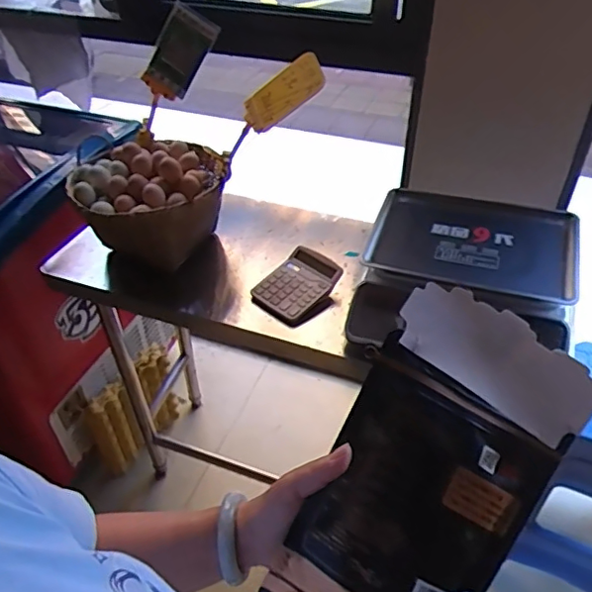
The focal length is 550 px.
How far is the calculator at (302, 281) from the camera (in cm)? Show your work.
Opposite edges: (271, 315), (332, 260)
Actual size ≈ 15.9 cm
Size in pixels = √((332 - 271)² + (315 - 260)²) = 82 px
Depth = focal length × actual size / size in pixels = 550 × 15.9 / 82 = 106.6 cm
